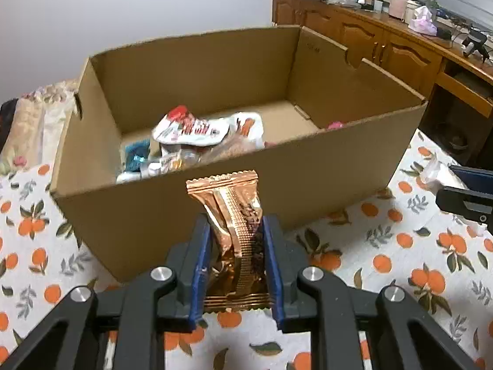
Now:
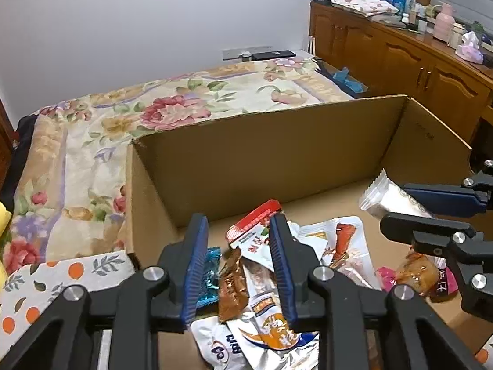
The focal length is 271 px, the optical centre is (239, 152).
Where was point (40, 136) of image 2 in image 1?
[21, 113]
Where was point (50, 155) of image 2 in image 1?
[29, 128]
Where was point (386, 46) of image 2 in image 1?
[342, 26]
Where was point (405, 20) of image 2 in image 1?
[361, 1]
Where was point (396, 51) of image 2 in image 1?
[351, 30]
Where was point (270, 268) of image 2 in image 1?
[180, 143]
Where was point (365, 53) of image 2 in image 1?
[324, 34]
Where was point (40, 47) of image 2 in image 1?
[18, 43]
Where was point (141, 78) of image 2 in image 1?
hidden
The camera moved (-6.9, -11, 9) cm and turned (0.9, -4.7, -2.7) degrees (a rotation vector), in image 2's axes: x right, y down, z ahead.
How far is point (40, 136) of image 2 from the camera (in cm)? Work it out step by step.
Match in image 1: (21, 113)
Lens distortion: too large to triangulate
Depth by eye ≈ 70.5 cm
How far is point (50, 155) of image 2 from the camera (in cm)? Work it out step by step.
Match in image 1: (29, 128)
Lens distortion: too large to triangulate
Depth by eye ≈ 67.5 cm
